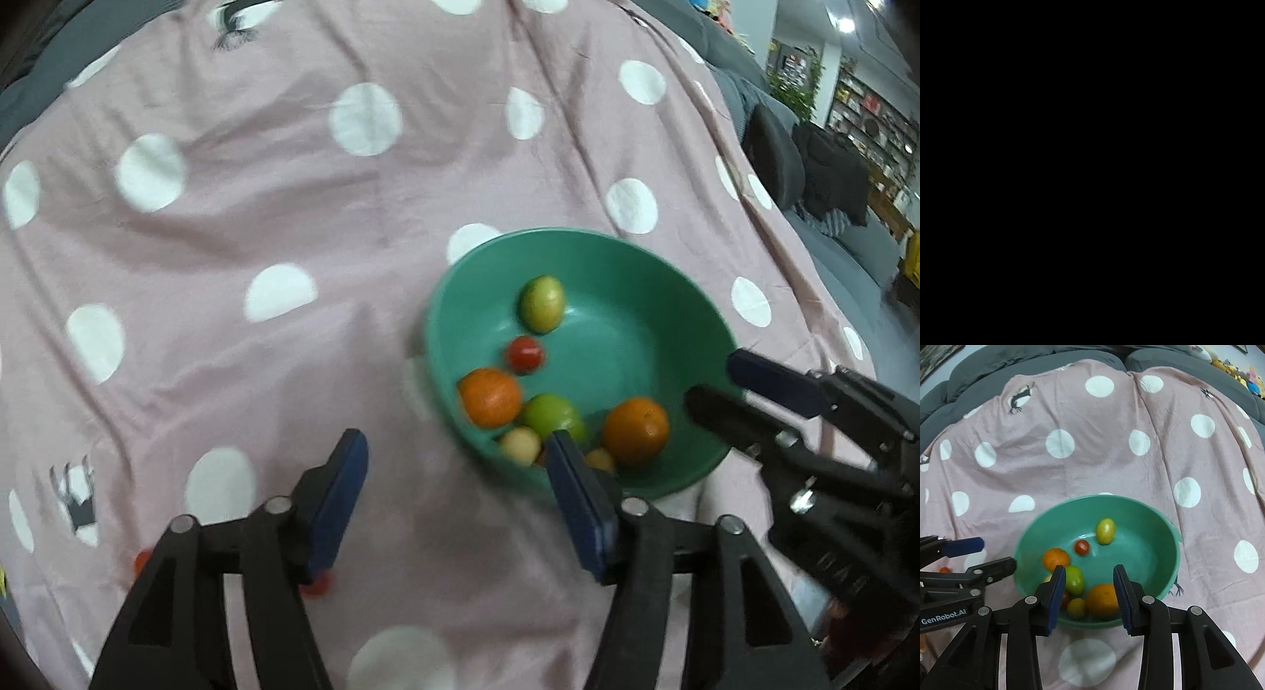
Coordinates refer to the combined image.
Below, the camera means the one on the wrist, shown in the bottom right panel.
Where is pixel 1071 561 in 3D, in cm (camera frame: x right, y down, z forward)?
(-3.5, 7.4, 26.3)

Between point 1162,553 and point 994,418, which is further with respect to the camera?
point 994,418

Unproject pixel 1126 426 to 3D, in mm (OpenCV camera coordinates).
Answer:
(82, -223, 350)

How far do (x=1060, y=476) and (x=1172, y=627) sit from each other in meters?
0.374

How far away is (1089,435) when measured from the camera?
1.136 ft

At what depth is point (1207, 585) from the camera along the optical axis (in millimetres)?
207

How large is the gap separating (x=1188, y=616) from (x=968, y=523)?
1.546 feet

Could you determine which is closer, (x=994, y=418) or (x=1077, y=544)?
(x=1077, y=544)

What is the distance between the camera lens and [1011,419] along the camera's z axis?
31.0cm

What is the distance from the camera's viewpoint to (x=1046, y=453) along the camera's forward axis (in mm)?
352

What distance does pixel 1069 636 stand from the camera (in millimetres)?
165

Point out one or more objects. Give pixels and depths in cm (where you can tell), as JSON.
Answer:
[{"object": "green bowl", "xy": [1038, 531], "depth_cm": 23.9}, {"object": "pink spotted cloth", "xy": [1105, 451], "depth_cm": 37.1}, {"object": "grey sofa", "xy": [985, 368]}]

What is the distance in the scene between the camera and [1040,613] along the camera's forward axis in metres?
0.068

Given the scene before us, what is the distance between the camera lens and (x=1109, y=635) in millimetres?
162

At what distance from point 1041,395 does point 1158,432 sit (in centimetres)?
30.3

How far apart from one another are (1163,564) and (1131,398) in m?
0.392

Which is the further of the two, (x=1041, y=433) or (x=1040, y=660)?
(x=1041, y=433)

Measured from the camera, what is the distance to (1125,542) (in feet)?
0.896
